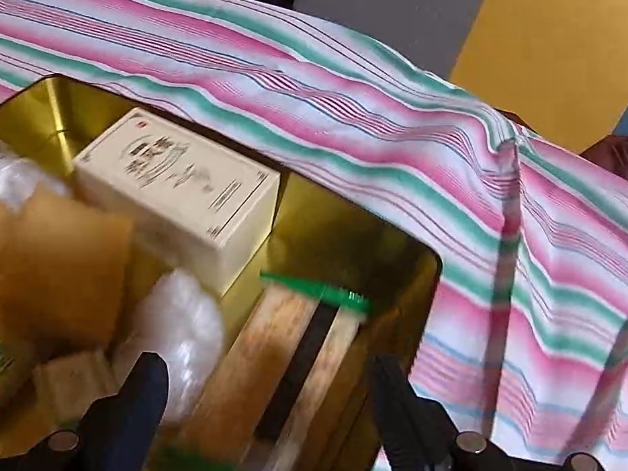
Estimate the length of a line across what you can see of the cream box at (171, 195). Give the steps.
Real span ≈ 6.2 cm
Edges: (142, 238), (210, 139)
Apparent span = sqrt((210 - 142)^2 + (238 - 139)^2) = 120 px
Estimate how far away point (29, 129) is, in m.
0.25
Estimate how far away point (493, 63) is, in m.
0.68
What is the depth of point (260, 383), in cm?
17.1
